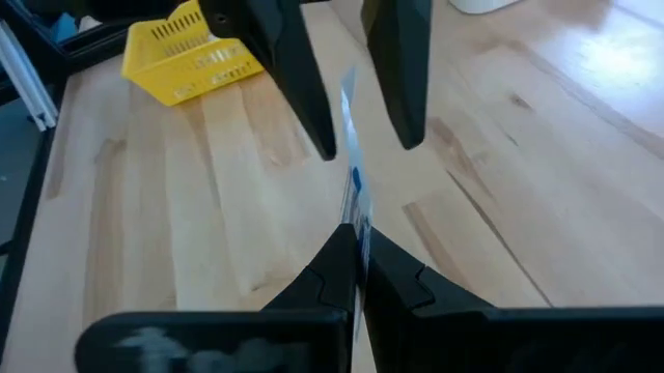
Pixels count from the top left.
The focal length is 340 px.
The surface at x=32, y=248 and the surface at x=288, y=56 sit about 35 centimetres from each other.
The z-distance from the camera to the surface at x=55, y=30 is 47 centimetres.
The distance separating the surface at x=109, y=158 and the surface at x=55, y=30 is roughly 26 centimetres.
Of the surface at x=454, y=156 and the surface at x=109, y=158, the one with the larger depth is the surface at x=109, y=158.
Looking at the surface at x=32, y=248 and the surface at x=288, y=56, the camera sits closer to the surface at x=288, y=56.
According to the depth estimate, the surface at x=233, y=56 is 35 centimetres from the camera.
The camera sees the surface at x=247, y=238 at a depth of 26 centimetres.
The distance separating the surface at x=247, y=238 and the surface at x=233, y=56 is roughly 20 centimetres.
